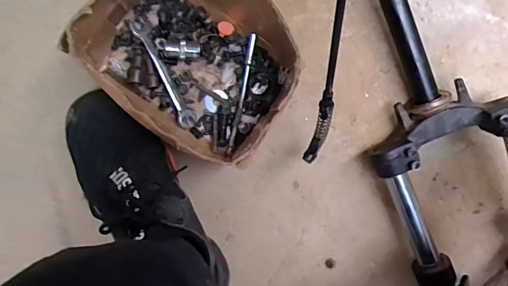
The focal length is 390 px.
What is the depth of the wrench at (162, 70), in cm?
44.5
